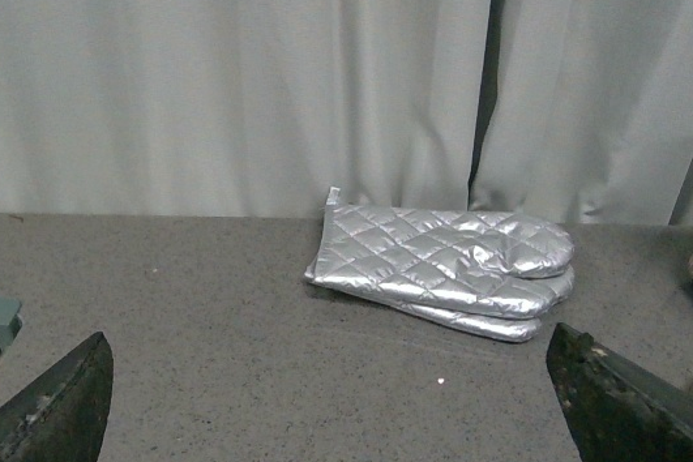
**Farther one, the grey countertop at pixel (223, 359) or the silver oven mitts?
A. the silver oven mitts
B. the grey countertop**
A

**Measure longest side of the silver oven mitts.
A. 46.2cm
B. 24.6cm**
B

